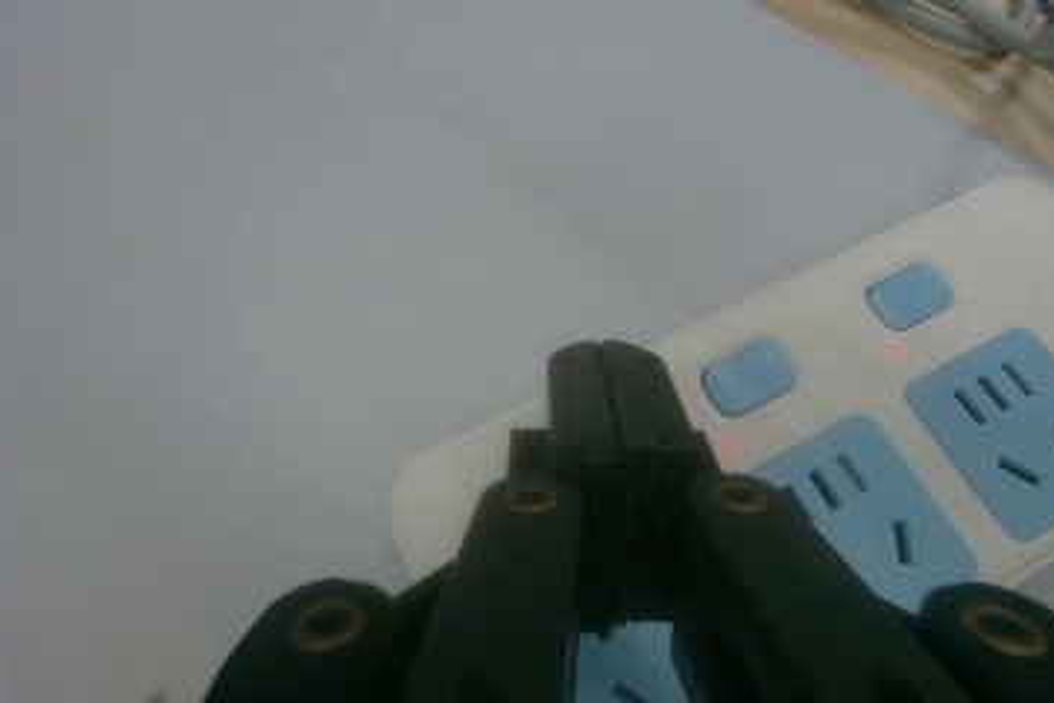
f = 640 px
> Would turning the camera left swing it toward or away from the power strip?
Away from.
> Turning the picture 90 degrees anticlockwise into portrait, which half would hold the power strip, the top or bottom?
Top.
> If you were aiming the camera, would you swing it right or left to put the blue switch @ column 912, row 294 dead centre?
Right.
